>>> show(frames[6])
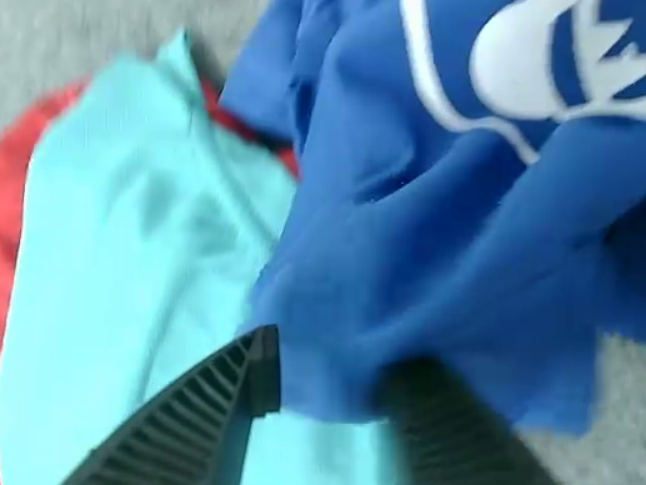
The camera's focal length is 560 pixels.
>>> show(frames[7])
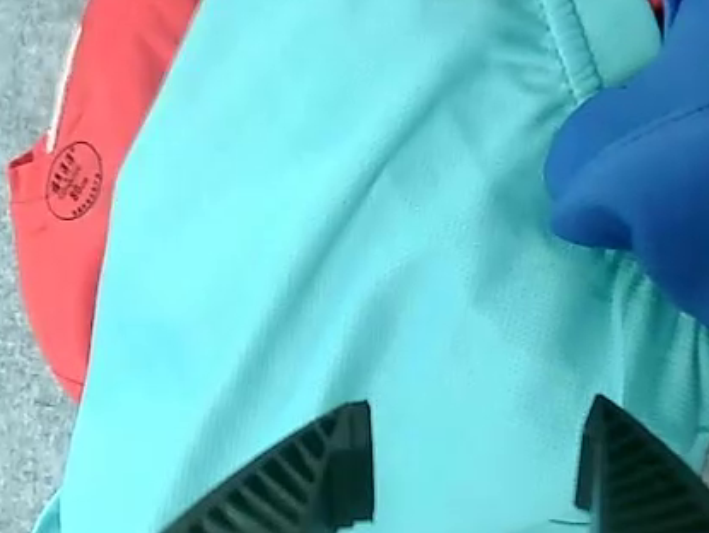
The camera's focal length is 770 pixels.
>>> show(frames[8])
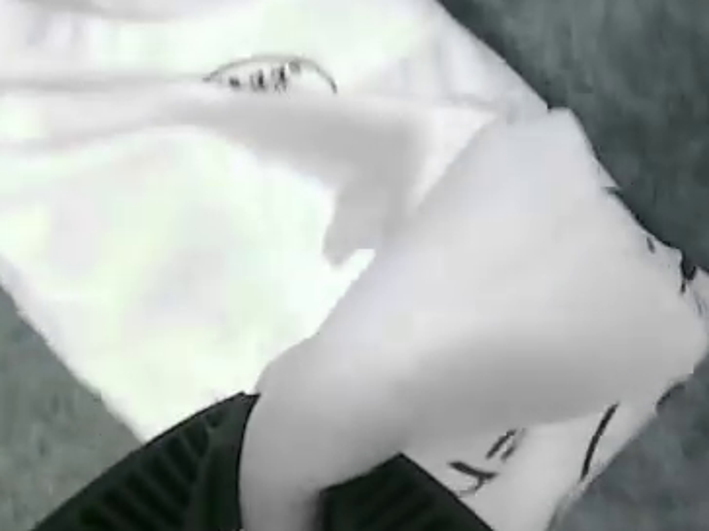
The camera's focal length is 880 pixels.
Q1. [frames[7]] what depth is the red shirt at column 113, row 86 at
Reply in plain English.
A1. 25.6 cm from the camera.

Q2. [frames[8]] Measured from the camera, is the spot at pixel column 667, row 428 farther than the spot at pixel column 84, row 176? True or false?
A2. true

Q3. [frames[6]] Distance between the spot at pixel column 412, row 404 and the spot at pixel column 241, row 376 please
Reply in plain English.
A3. approx 3.3 cm

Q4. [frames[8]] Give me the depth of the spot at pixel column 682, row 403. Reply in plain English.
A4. Somewhere near 22.8 cm.

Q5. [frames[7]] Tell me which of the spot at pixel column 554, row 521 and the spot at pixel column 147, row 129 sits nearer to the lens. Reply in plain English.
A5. The spot at pixel column 554, row 521 sits closer.

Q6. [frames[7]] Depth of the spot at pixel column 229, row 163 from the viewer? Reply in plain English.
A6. Maybe 22.1 cm.

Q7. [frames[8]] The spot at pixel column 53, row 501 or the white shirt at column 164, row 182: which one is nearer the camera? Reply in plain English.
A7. Pretty sure it's the white shirt at column 164, row 182.

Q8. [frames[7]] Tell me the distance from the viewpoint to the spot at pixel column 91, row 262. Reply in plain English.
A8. About 28.5 cm from the camera.

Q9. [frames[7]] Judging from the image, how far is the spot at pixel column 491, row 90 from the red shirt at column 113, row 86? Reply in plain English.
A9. That's roughly 13.0 cm.

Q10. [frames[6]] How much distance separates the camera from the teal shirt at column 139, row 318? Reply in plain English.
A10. The teal shirt at column 139, row 318 sits about 18.5 cm away.

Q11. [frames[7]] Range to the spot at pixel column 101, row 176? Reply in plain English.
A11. 27.8 cm or so.

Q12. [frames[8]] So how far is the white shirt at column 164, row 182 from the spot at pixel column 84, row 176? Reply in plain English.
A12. About 1.7 cm.

